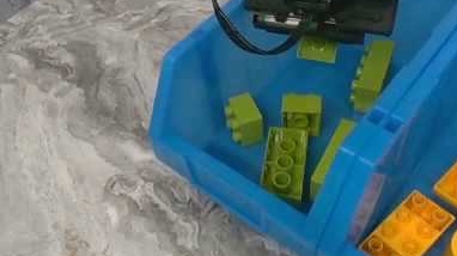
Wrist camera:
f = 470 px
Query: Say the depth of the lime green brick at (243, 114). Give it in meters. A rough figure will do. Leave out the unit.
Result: 0.39
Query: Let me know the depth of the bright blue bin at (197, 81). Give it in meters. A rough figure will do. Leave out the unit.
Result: 0.36
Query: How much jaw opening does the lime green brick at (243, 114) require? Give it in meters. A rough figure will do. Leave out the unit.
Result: 0.03
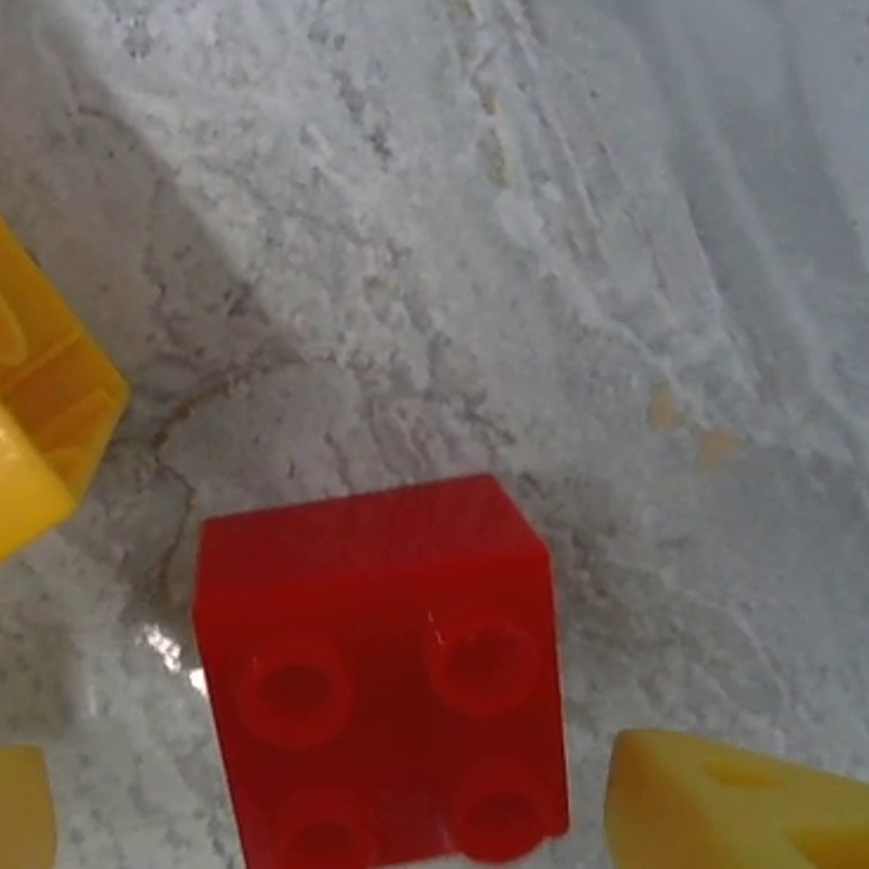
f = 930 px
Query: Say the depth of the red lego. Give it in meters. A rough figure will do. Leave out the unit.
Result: 0.08
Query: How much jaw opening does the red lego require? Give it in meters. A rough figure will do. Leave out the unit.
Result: 0.03
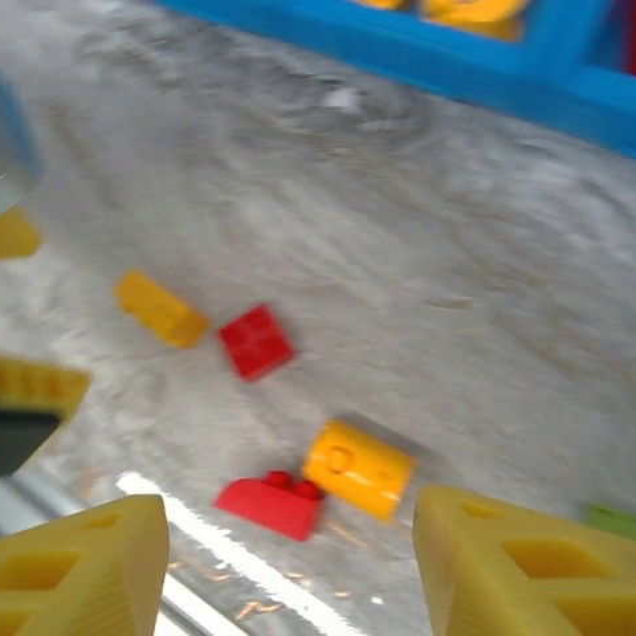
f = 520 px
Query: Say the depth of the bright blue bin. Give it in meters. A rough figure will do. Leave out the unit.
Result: 0.23
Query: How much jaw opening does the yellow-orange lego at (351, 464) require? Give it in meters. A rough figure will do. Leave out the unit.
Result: 0.03
